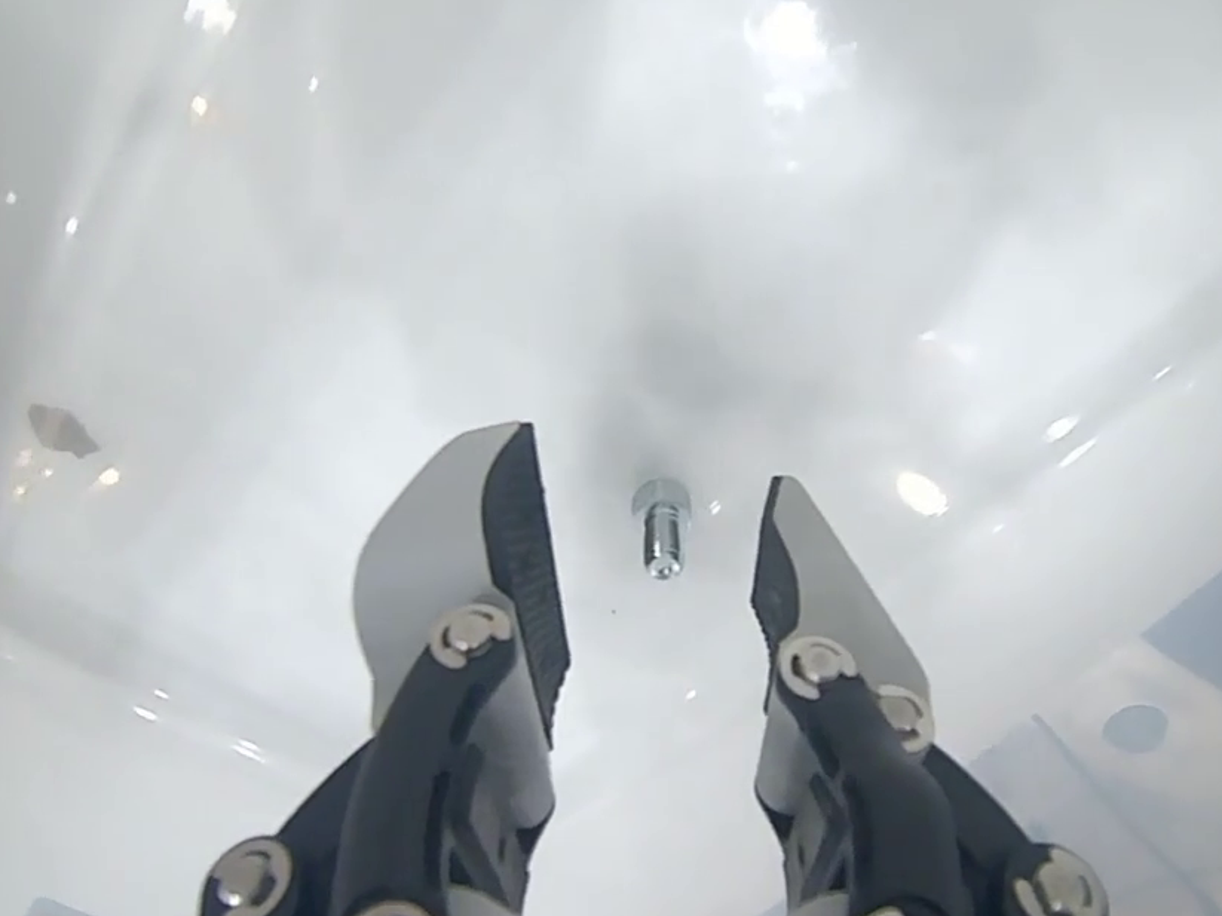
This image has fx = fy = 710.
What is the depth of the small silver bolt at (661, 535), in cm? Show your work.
Actual size ~ 2.2 cm
Edges: (661, 478), (661, 579)
Size in pixels = 579 - 478 = 101 px
Depth = focal length * actual size / size in pixels = 710 * 2.2 / 101 = 15.5 cm
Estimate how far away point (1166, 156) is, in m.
0.117
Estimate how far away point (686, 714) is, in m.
0.195
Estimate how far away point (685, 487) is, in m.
0.156
